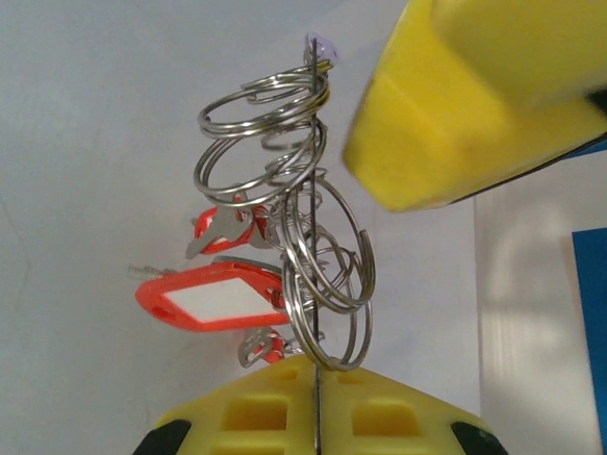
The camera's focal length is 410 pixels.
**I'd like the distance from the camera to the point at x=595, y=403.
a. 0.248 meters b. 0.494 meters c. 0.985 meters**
b. 0.494 meters

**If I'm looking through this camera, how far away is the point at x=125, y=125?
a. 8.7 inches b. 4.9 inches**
a. 8.7 inches

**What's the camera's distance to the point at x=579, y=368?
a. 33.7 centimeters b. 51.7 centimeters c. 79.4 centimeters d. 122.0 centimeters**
b. 51.7 centimeters

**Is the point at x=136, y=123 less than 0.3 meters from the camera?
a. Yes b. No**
a. Yes

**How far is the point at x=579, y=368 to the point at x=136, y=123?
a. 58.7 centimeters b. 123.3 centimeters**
a. 58.7 centimeters

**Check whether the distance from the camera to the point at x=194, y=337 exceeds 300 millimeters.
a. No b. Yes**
a. No

